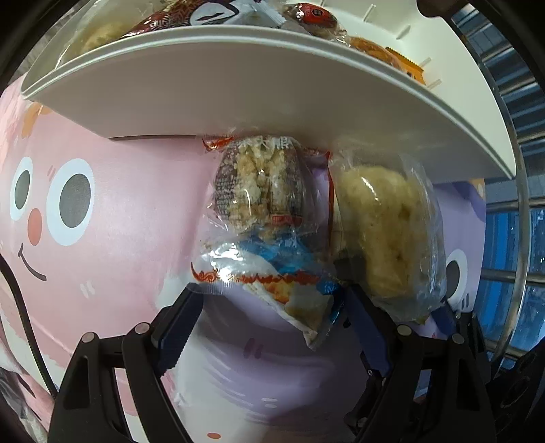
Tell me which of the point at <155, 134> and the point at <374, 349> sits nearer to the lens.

The point at <374, 349>.

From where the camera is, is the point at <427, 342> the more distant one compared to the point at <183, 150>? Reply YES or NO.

NO.

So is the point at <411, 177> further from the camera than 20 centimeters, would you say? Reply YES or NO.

NO.

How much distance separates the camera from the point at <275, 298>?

9.2 centimeters.

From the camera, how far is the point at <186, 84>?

5.5 centimeters.

